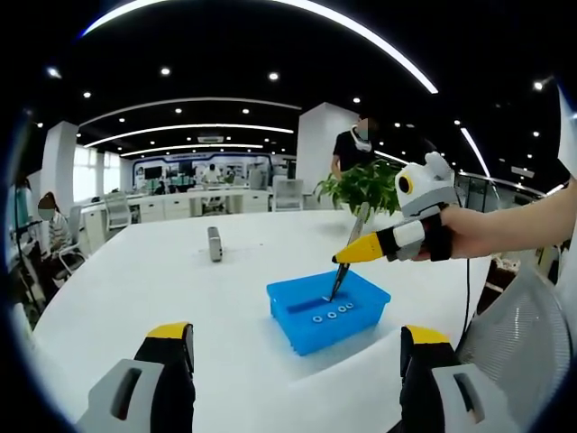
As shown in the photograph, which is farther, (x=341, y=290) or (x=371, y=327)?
(x=341, y=290)

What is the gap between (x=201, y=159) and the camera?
4.514 m

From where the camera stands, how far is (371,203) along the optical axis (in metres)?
0.721

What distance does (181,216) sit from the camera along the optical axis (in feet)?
7.364

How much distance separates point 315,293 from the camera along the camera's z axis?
33.3 centimetres

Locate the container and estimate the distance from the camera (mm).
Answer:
(361, 302), 320 mm

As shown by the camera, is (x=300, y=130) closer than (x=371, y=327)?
No

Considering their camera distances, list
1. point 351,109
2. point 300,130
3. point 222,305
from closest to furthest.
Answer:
1. point 222,305
2. point 351,109
3. point 300,130

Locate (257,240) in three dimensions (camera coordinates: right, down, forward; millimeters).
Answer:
(-149, 17, 657)

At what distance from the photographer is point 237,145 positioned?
4.716 meters

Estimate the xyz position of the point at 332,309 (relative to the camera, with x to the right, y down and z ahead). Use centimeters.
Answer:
(5.7, 13.0, 31.3)

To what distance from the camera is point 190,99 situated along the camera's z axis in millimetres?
2483

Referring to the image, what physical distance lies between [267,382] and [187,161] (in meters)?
5.742

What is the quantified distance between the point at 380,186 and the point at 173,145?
5928 millimetres

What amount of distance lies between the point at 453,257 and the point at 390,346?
6.13 inches

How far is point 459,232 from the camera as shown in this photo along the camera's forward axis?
0.574 feet

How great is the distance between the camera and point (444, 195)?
6.97 inches

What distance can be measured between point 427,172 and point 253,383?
0.331 m
